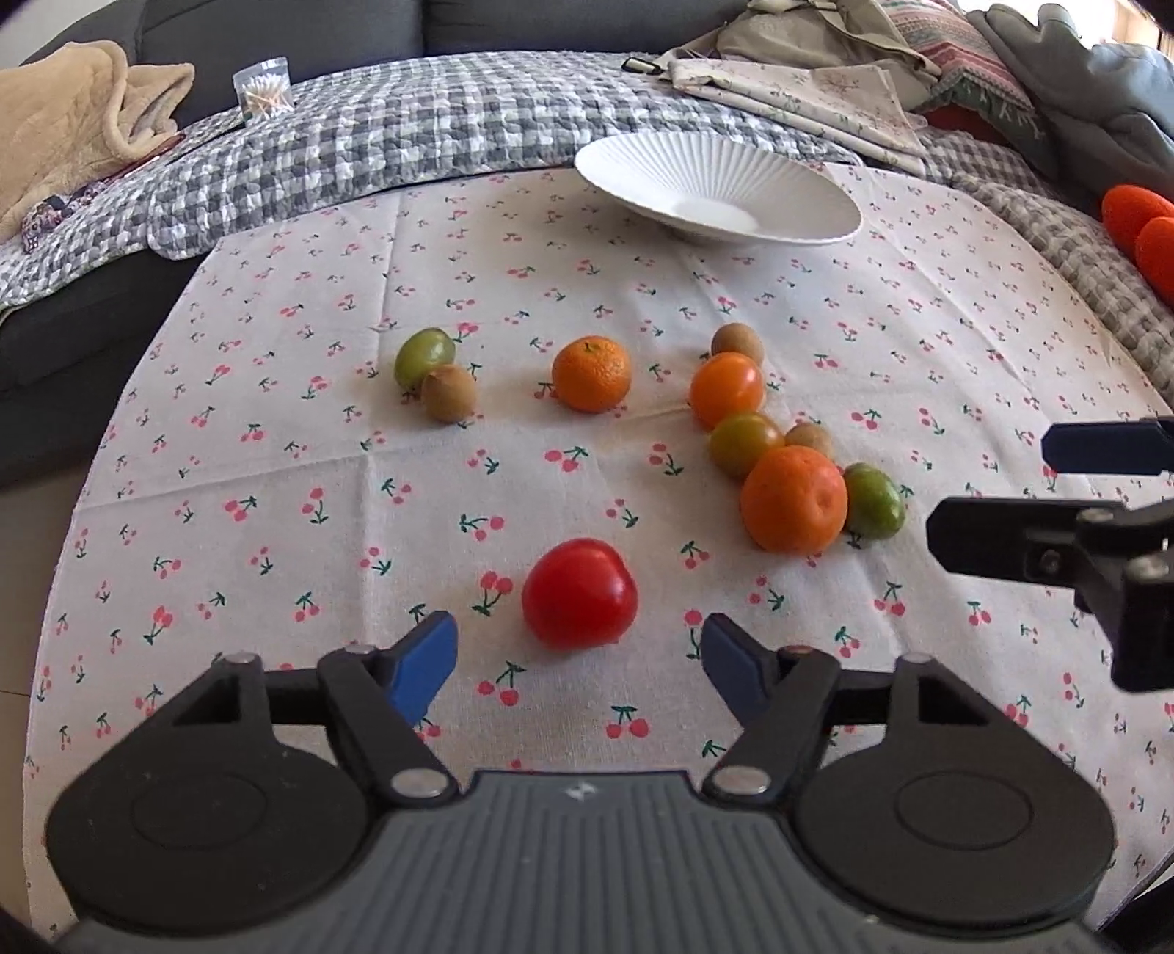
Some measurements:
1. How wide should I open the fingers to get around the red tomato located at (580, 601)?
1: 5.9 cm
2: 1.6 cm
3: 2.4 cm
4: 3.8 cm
4
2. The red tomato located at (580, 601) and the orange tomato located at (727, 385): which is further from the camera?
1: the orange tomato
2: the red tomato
1
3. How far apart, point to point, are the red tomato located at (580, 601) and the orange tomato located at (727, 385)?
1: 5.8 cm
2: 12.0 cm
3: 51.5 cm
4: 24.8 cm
2
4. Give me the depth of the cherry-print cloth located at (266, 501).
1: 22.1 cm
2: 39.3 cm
1
